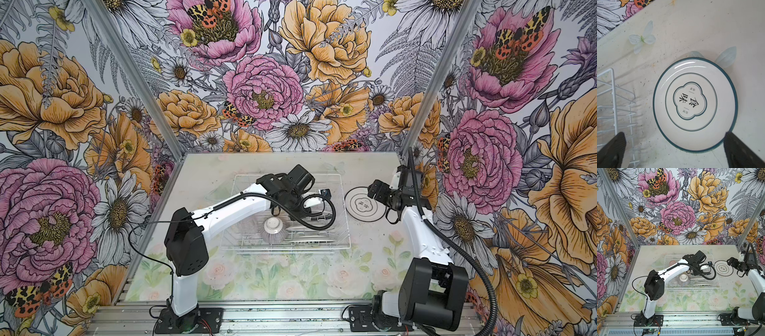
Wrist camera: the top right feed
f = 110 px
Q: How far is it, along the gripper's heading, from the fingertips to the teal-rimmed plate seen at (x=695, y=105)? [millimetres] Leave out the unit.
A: 121
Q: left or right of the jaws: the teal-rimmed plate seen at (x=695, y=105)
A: right
